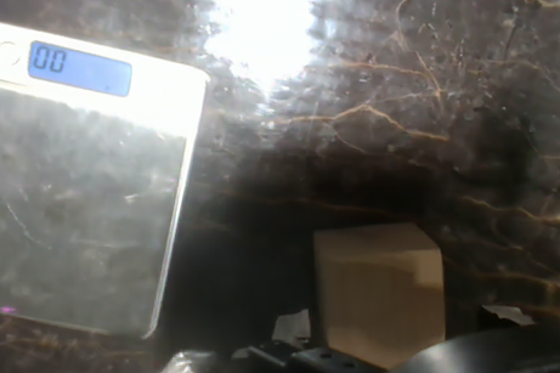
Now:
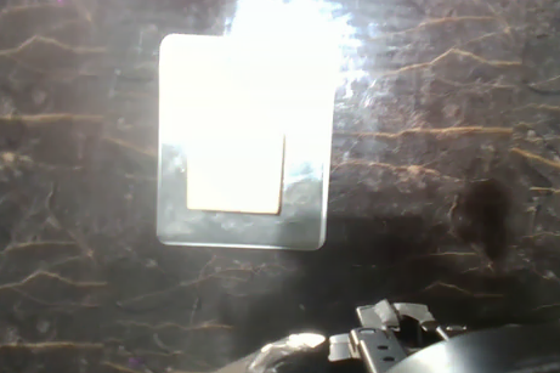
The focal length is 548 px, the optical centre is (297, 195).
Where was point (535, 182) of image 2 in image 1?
hidden
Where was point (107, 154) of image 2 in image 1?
out of view
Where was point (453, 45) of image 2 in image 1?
[369, 99]
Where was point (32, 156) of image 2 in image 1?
out of view
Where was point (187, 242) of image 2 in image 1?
out of view
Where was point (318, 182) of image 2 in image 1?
[158, 252]
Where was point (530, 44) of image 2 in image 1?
[469, 116]
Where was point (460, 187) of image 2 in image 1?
hidden
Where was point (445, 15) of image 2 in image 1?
[365, 56]
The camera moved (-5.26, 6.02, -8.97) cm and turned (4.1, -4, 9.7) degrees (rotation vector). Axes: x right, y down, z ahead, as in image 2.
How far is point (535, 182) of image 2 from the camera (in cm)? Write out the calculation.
Match in image 1: hidden, so can't triangulate
Depth by eye: about 35.1 cm
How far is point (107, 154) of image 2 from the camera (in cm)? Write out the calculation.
Match in image 1: out of view, so can't triangulate
Depth by eye: about 34.9 cm
